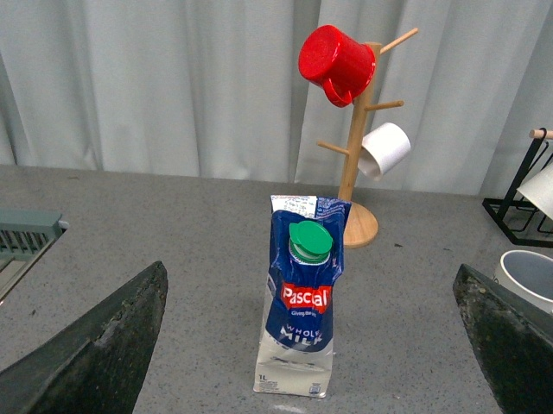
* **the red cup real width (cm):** 6.5
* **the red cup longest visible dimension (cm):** 9.2
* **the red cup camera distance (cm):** 38.9
